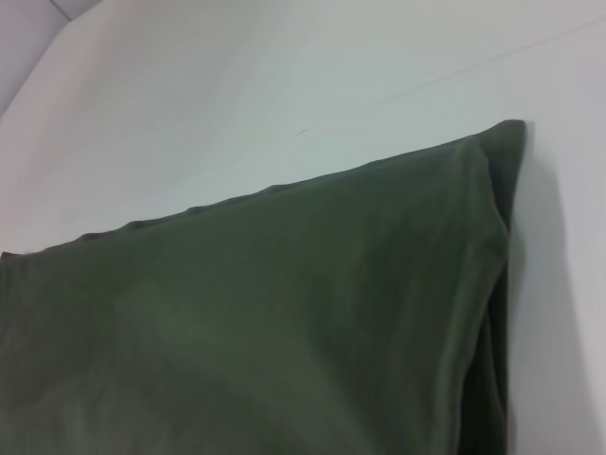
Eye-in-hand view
1. What's the distance to the spot at [195, 116] from the camera position? No need to be exact.
Maybe 573 mm.
2. camera-to-spot at [233, 328] minus camera-to-spot at [307, 383]? No need to be exact.
57 mm more distance.
3. At what distance from the camera does the spot at [143, 409] appear? No need to be exact.
Close to 358 mm.
4. In the actual world, the spot at [307, 383] is how far from the spot at [153, 110]? No need to be exact.
I'd say 440 mm.
5. Give me the range from the camera to the spot at [153, 110]. No need to be exact.
Depth: 642 mm.
6. Quick one: depth of the spot at [294, 391]? No need to be exact.
299 mm, roughly.
7. Distance of the spot at [584, 83] from camera < 700 mm?
yes
